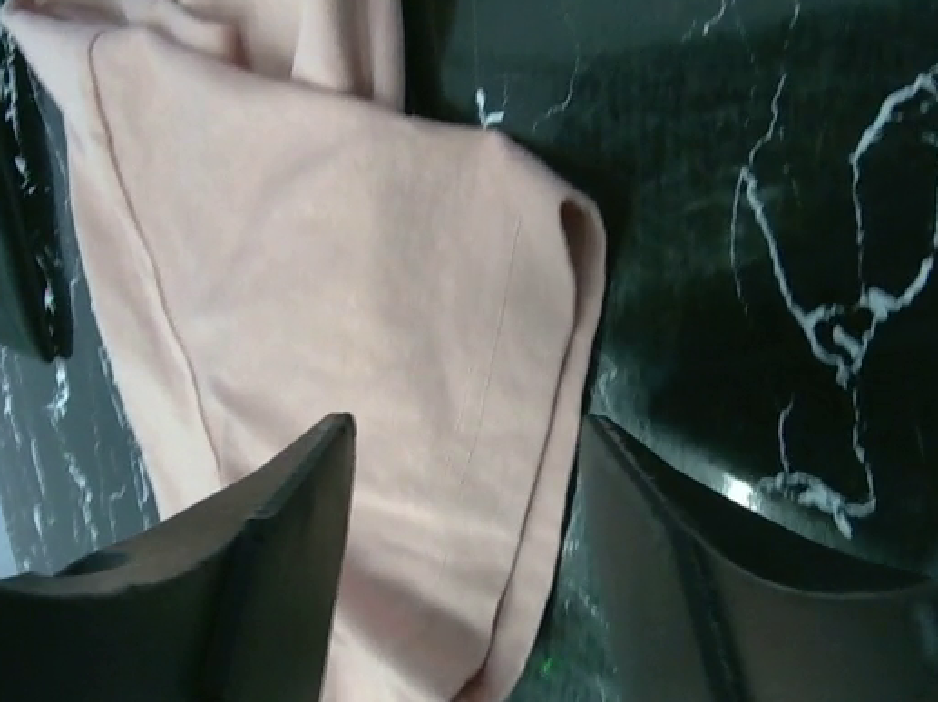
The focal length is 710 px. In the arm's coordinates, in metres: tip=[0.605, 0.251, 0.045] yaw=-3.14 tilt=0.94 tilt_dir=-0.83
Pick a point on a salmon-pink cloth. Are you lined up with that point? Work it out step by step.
Salmon-pink cloth: pixel (307, 251)
Where the gripper would land if lowered straight down: (540, 402)
Gap right in the picture ~ -0.069 m
Gap up in the picture ~ 0.032 m
Picture right, in the arm's axes = (cos(yaw), sin(yaw)) = (cos(-3.14), sin(-3.14)) = (-1.000, -0.002)
Picture up, in the arm's axes = (-sin(yaw), cos(yaw)) = (0.002, -1.000)
Move = gap right * picture right + gap up * picture up = -0.069 * (-1.000, -0.002) + 0.032 * (0.002, -1.000) = (0.069, -0.032) m
New position = tip + move = (0.605, 0.251) + (0.069, -0.032) = (0.674, 0.219) m
Length of the move = sqrt(0.069**2 + (-0.032)**2) = 0.076 m
Lined up (within 0.02 m)? 0.076 >= 0.02, so no
